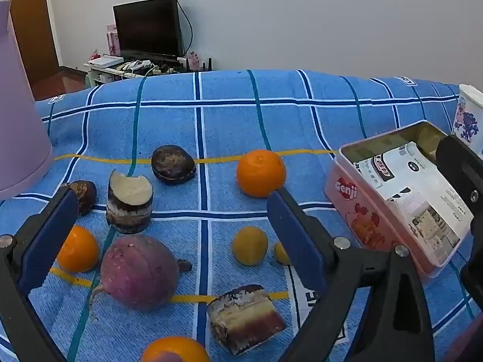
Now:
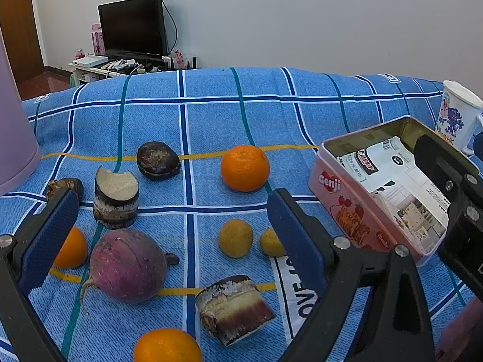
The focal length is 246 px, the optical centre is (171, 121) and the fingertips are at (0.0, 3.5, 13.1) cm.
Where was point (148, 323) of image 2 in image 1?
[158, 329]
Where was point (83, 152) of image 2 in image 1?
[97, 154]
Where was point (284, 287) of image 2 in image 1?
[297, 296]
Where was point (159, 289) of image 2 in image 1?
[170, 295]
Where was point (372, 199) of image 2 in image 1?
[387, 207]
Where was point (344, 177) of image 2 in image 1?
[360, 184]
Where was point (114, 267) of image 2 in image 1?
[125, 274]
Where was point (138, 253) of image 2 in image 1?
[150, 260]
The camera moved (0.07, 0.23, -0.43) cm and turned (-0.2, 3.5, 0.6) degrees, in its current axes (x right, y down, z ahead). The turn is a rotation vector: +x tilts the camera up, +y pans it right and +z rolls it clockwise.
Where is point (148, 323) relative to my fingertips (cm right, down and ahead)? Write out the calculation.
Match in image 1: (158, 329)
Lens distortion: too large to triangulate
Depth ≈ 12.0 cm
Right of the camera ≈ -1.5 cm
Down from the camera ≈ 13.2 cm
From the fingertips = (right, down, depth) - fingertips = (-1.5, 13.2, 12.0) - (0.0, 3.5, 13.1) = (-1.5, 9.7, -1.1) cm
Would the fingertips close on that exact spot? no
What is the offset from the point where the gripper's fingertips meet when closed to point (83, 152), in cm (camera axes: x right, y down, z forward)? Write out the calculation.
Match in image 1: (97, 154)
Lens distortion: small
With the camera's turn undone = (97, 154) rotated by (0.2, -3.5, -0.6) degrees = (81, 155)
Parallax in y = 155 - 152 = 3 px, too small to triangulate
Depth ≈ 32.6 cm
Right of the camera ≈ -12.2 cm
Down from the camera ≈ 4.3 cm
From the fingertips = (right, down, depth) - fingertips = (-12.2, 4.3, 32.6) - (0.0, 3.5, 13.1) = (-12.2, 0.8, 19.5) cm
Would the fingertips close on that exact spot? no
